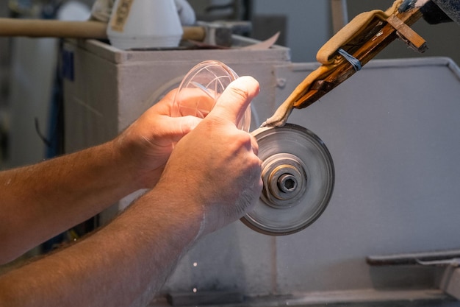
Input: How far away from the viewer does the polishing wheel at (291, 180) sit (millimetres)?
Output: Close to 1143 mm.
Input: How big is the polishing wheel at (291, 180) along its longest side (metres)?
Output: Best guess, 0.120 m.
